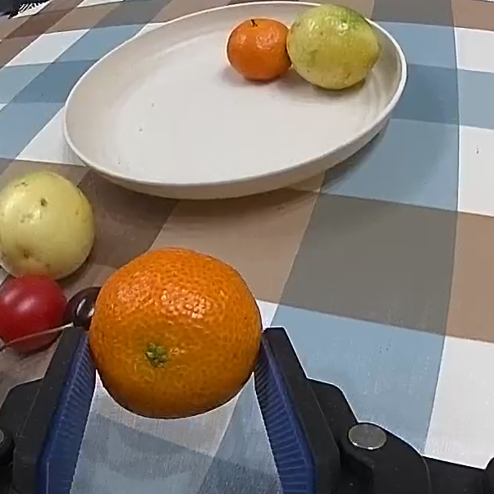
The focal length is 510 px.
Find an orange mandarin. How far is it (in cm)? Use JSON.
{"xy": [176, 331], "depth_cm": 11.0}
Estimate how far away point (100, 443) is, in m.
0.181
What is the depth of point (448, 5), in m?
0.366
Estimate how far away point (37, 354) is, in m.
0.218
